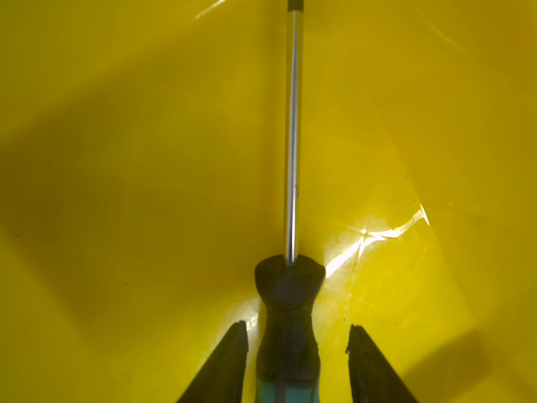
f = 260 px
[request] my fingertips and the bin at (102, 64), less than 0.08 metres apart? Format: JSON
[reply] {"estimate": false}
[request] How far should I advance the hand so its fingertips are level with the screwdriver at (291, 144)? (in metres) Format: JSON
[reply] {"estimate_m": 0.04}
